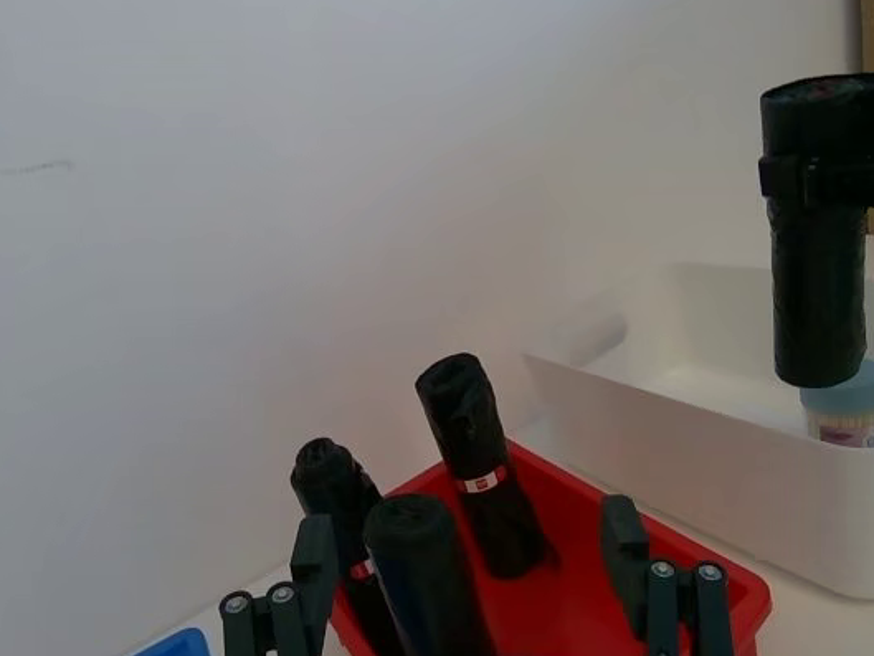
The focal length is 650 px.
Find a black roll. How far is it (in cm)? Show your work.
Location: (423, 579)
Edges: (384, 595), (469, 568)
Size in pixels = √((469 - 384)² + (595 - 568)²) = 89 px
Physical size ≈ 3.9 cm
Depth = focal length · physical size / size in pixels = 650 · 3.9 / 89 = 28.5 cm
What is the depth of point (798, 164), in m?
0.29
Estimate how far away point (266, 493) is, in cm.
52.3
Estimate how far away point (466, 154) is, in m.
0.56
